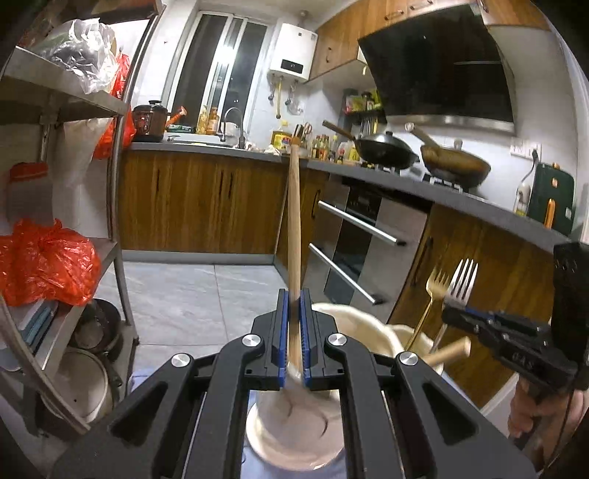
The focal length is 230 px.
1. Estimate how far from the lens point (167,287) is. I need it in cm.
It's roughly 113.7 cm from the lens.
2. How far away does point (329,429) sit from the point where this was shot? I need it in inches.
3.8 in or so.
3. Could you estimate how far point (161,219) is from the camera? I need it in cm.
Its depth is about 125.1 cm.
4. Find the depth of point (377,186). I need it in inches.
It's roughly 29.4 in from the lens.
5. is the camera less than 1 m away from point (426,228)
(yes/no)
yes
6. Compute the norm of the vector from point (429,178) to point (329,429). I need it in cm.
My estimate is 93.5 cm.
